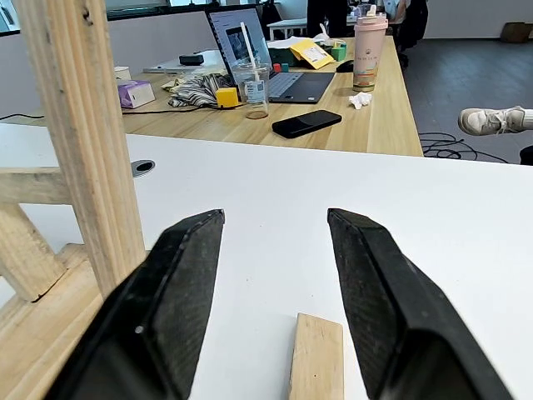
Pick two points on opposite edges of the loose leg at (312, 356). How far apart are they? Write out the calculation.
Actual span ≈ 3.5 cm
Edges: (293, 356), (343, 356)
Span in the image = 343 − 293 = 50 px
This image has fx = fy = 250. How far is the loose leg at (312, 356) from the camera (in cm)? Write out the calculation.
Depth = focal length × actual span / span in the image = 250 × 3.5 / 50 = 17.5 cm
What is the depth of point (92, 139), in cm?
13.8
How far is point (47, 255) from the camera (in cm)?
23.6
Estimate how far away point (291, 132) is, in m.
0.554
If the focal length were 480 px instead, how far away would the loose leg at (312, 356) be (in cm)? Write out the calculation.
Depth = focal length × actual span / span in the image = 480 × 3.5 / 50 = 33.6 cm
